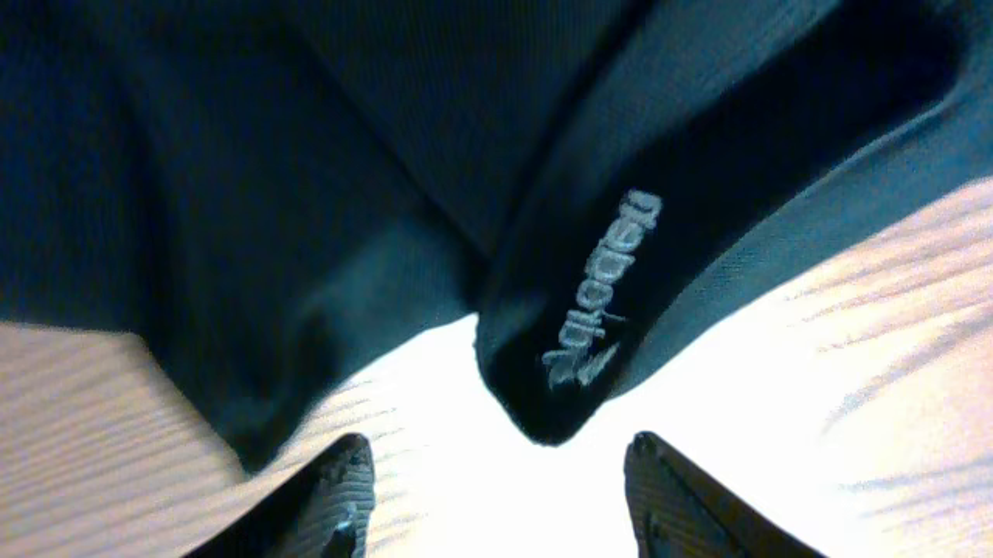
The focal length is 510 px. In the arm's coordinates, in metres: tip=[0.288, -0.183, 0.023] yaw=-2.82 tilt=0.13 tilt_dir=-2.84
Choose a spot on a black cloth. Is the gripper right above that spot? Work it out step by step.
Black cloth: at (312, 175)
Where the gripper would land: (481, 367)
Gap right in the image ≈ -0.033 m
Gap up in the image ≈ 0.047 m
Image right, in the arm's axes = (cos(yaw), sin(yaw)) = (cos(-2.82), sin(-2.82)) = (-0.949, -0.316)
Image up, in the arm's axes = (-sin(yaw), cos(yaw)) = (0.316, -0.949)
Move = gap right * image right + gap up * image up = -0.033 * (-0.949, -0.316) + 0.047 * (0.316, -0.949) = (0.046, -0.034) m
Target = tip + move = (0.288, -0.183) + (0.046, -0.034) = (0.334, -0.217) m
Length of the move = sqrt(0.046^2 + (-0.034)^2) = 0.057 m
Lined up (within 0.02 m)? 0.057 >= 0.02, so no
